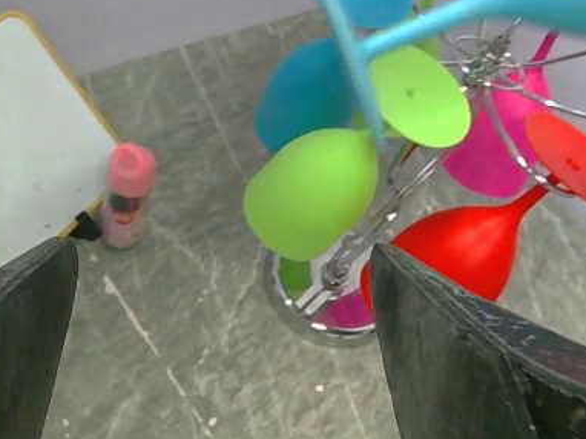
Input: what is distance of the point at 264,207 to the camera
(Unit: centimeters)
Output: approx. 45 centimeters
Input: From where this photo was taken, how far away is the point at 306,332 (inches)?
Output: approx. 25 inches
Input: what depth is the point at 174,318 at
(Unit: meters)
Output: approx. 0.59 meters
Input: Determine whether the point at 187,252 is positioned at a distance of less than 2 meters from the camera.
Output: yes
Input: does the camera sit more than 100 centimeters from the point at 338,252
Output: no
